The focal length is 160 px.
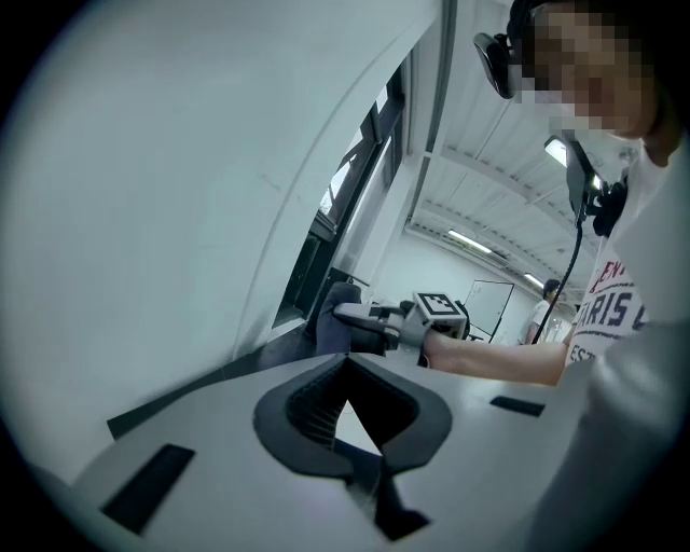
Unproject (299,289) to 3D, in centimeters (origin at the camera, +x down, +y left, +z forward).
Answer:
(11.8, 35.1, 121.1)

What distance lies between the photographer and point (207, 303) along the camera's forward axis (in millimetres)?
171

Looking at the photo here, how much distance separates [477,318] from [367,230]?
104.23 inches

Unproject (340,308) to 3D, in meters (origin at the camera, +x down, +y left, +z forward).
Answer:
(0.053, 0.008, 0.242)

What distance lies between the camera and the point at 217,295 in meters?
0.18

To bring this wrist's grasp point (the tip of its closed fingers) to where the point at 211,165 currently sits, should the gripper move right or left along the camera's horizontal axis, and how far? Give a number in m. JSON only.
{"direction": "left", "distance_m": 0.136}

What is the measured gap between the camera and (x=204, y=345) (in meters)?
0.18

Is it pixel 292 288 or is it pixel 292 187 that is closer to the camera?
pixel 292 187

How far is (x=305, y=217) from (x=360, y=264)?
1.70m

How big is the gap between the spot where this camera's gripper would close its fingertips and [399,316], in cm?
12.5

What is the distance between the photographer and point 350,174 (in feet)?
3.55

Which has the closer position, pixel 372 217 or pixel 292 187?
pixel 292 187

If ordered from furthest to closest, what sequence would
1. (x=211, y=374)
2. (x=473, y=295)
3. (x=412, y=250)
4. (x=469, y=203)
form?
1. (x=412, y=250)
2. (x=473, y=295)
3. (x=469, y=203)
4. (x=211, y=374)

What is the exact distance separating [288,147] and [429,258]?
479.3 cm

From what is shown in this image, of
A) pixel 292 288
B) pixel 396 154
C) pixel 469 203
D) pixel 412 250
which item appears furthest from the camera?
pixel 412 250

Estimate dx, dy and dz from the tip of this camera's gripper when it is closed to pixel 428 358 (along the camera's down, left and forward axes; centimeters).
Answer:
(5.0, -9.3, 6.3)

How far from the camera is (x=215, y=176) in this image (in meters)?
0.12

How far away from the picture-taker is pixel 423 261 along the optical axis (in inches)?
170.99

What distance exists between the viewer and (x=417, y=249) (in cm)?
439.7

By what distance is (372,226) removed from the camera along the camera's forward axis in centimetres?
210.7

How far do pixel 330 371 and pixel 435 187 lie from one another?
361.6 cm

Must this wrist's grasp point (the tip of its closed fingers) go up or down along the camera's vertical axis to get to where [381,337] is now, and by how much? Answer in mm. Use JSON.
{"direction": "down", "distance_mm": 35}

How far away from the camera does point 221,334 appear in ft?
0.68

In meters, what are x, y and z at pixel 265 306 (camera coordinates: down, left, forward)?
(0.063, 0.153, 0.292)

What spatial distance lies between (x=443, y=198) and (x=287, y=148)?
3.77m

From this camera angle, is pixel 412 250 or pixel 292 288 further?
pixel 412 250

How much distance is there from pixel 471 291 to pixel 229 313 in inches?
164.26
